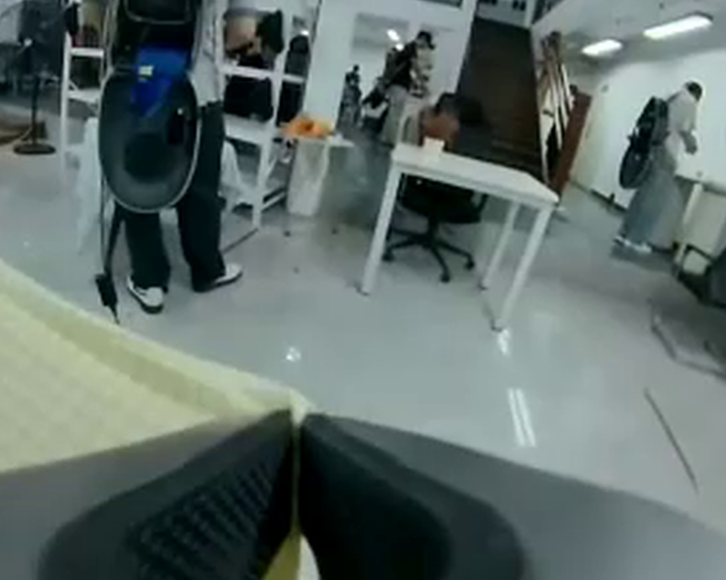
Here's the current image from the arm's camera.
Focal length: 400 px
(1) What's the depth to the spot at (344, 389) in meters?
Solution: approximately 1.50m
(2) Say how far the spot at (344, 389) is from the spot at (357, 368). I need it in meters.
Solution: approximately 0.15m
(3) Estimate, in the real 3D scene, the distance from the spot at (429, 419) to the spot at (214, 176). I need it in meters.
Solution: approximately 1.25m
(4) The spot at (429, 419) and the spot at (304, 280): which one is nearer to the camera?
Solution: the spot at (429, 419)
